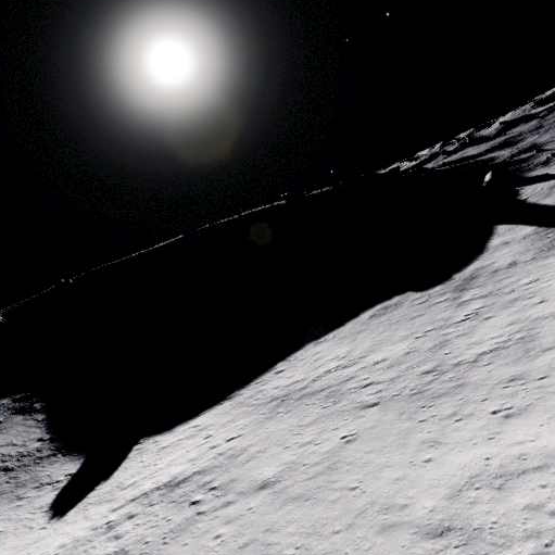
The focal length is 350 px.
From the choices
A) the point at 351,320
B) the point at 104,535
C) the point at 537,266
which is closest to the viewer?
the point at 104,535

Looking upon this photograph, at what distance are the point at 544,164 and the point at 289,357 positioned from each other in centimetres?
7289

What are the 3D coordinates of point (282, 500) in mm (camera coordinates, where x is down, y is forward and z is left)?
(8999, 13887, -237)

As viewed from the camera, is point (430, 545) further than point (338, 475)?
No

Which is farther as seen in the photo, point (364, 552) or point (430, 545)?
point (364, 552)

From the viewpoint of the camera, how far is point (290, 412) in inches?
877

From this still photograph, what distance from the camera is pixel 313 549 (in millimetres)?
10852

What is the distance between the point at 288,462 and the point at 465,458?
8.07m

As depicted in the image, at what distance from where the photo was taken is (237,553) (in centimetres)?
1215

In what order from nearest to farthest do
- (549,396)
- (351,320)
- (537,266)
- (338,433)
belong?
(549,396), (338,433), (537,266), (351,320)

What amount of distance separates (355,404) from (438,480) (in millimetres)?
7804

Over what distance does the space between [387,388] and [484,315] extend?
9784 mm

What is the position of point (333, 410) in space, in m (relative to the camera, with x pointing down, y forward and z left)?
(7.60, 19.63, -3.24)

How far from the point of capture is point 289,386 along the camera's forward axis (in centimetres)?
2727

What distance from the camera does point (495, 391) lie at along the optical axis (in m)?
14.7

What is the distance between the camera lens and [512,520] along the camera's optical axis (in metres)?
8.89

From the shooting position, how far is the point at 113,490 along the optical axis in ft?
78.8

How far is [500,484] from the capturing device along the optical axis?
33.1 feet

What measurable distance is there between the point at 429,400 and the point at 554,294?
12.9m

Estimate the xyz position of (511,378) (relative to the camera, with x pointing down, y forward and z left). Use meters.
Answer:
(4.53, 15.14, -10.39)

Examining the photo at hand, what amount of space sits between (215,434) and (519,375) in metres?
19.6

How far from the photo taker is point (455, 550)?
8.82 meters

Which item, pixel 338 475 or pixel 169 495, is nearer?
pixel 338 475
